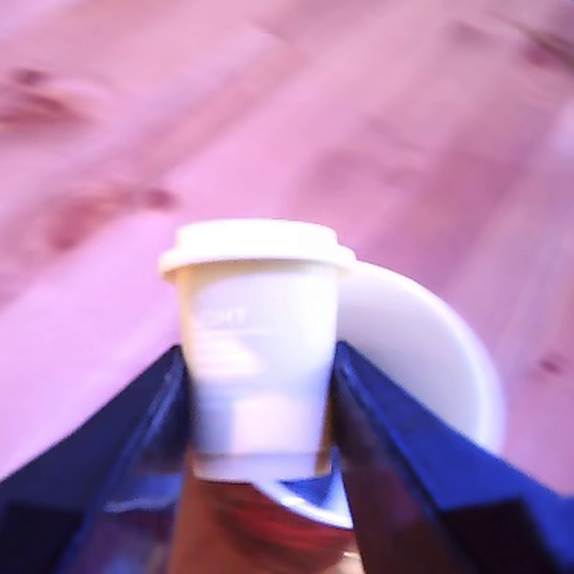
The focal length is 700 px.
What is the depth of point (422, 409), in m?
0.101
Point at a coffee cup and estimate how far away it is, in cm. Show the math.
Pixel: (257, 281)
Edge pixels: (257, 220), (257, 479)
Apparent size = 479 - 220 = 259 px
Physical size ≈ 4.4 cm
Distance = focal length · physical size / apparent size = 700 · 4.4 / 259 = 11.9 cm
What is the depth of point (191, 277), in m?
0.124
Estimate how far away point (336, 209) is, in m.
0.344
